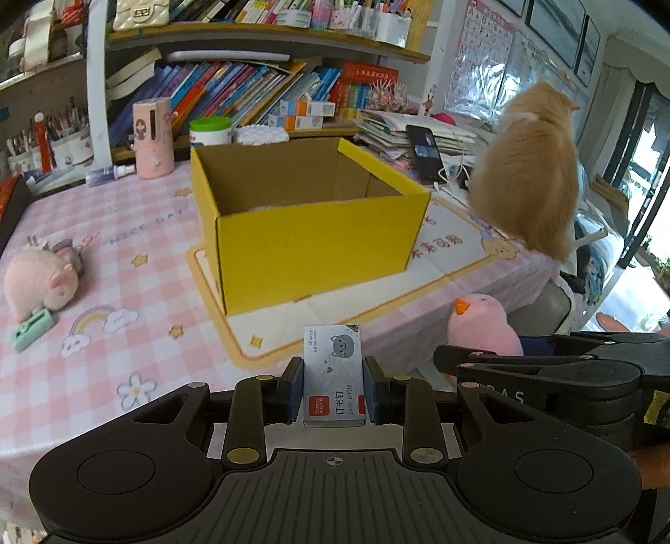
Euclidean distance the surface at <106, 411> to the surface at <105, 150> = 58.8 centimeters
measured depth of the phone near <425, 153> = 68.6 centimeters
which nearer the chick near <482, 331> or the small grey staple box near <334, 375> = The small grey staple box
